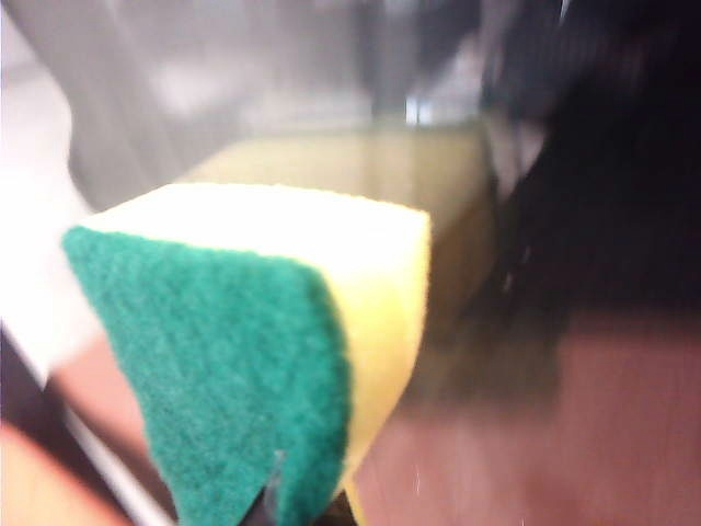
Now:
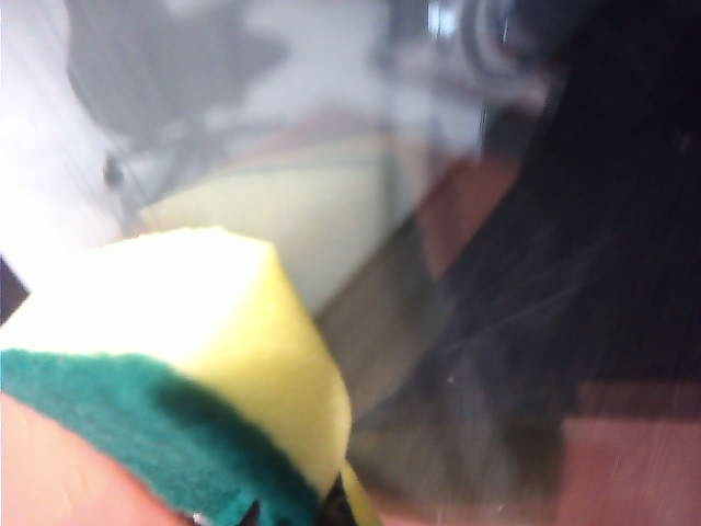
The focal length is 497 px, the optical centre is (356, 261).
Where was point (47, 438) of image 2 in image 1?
[54, 507]
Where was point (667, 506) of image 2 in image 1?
out of view
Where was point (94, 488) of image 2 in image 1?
out of view
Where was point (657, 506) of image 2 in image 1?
out of view
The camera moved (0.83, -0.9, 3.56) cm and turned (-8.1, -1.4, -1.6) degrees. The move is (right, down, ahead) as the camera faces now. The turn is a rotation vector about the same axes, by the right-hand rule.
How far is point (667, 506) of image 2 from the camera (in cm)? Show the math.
Match in image 1: out of view, so can't triangulate
Depth ≈ 37.2 cm
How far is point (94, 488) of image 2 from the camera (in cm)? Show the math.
Match in image 1: out of view, so can't triangulate
Depth ≈ 39.2 cm
